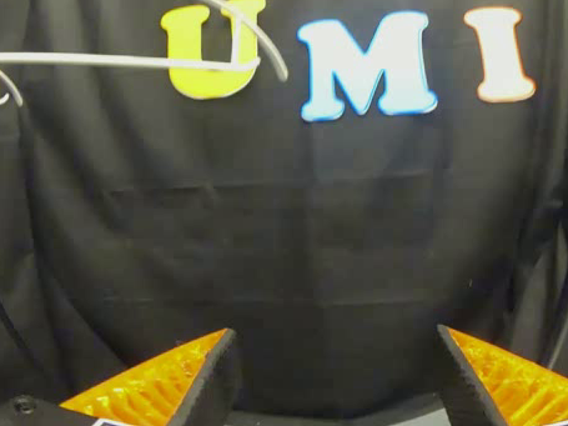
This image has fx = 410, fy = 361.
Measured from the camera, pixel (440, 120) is 902 mm away.
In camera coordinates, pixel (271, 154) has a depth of 975 mm.
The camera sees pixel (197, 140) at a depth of 995 mm.
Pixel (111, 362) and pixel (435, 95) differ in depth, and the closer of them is pixel (435, 95).
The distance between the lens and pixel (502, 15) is 810 mm.
